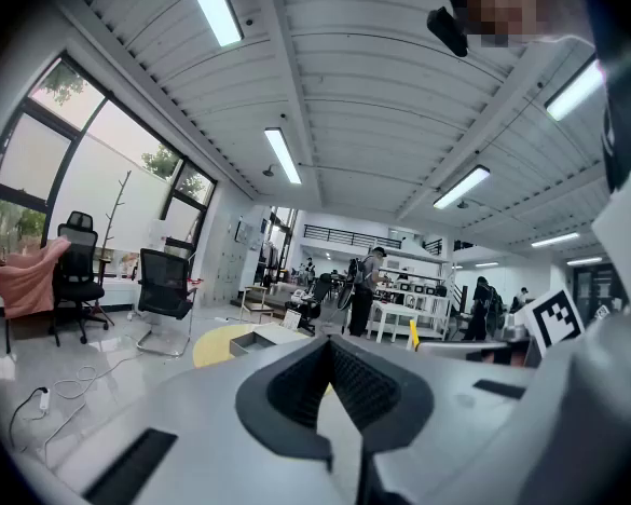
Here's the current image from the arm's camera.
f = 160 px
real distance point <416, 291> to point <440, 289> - 2.0 ft.
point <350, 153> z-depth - 7.3 ft.
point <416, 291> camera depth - 10.3 ft.
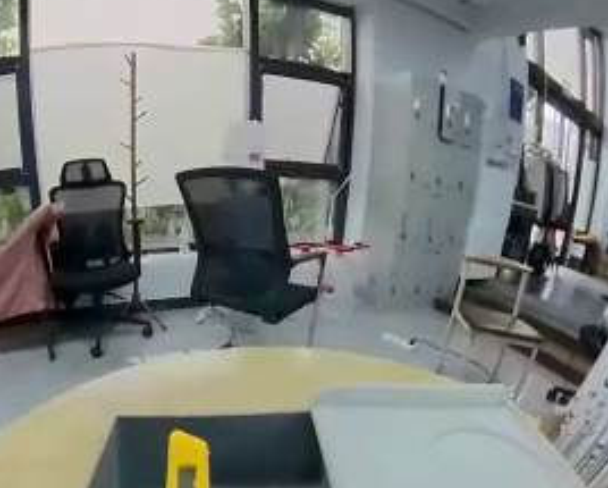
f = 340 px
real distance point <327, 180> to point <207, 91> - 4.3 ft.
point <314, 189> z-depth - 11.1 ft.
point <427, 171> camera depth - 9.6 ft.
